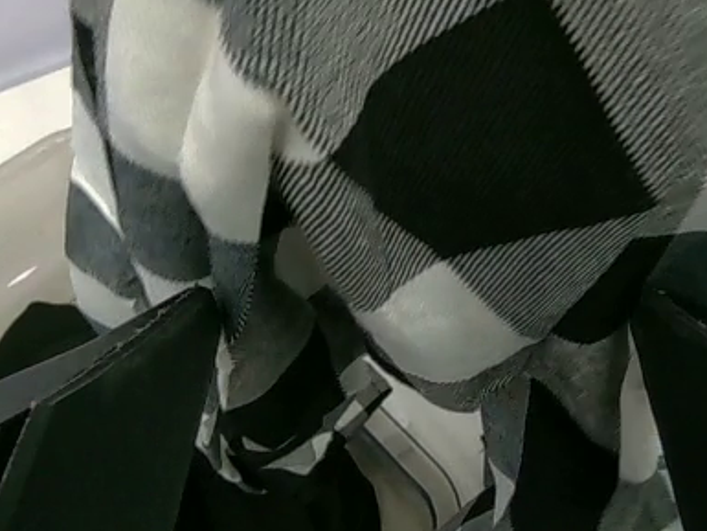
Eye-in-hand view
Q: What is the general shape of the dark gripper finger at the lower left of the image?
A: The gripper finger is a broad, flat-faced form with straight, angular edges.
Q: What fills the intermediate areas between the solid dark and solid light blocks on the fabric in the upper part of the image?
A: Those areas are filled with fine diagonal lines that alternate between dark and light.
Q: How far back from the lens is the spot at x=529, y=76? [cm]
A: 9.0 cm
Q: the depth at the spot at x=37, y=87? [cm]
A: 73.6 cm
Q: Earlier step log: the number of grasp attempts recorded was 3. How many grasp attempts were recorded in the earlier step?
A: 3 grasp attempts.
Q: depth from camera for the black-and-white plaid cloth shirt seen at x=456, y=48
[cm]
A: 9.0 cm
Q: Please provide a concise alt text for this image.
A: A close-up wrist-camera view shows draped fabric hanging between two dark gripper fingers.
